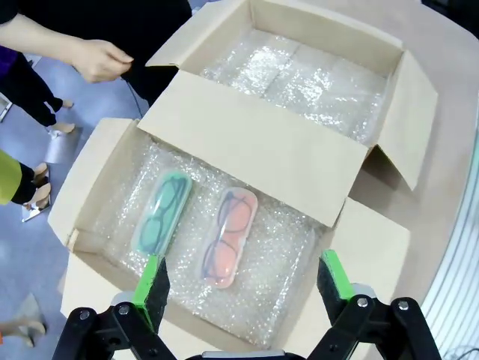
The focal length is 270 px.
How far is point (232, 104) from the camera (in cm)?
41.4
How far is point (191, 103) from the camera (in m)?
0.430
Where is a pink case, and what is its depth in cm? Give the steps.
Location: (230, 236)
Edge pixels: (212, 284), (243, 188)
Apparent size = √((243 - 212)² + (284 - 188)²) = 101 px
Actual size ≈ 16.9 cm
Distance from the camera = focal length × actual size / apparent size = 270 × 16.9 / 101 = 45.2 cm
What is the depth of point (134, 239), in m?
0.466
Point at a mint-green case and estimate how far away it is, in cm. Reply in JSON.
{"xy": [161, 212], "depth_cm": 44.8}
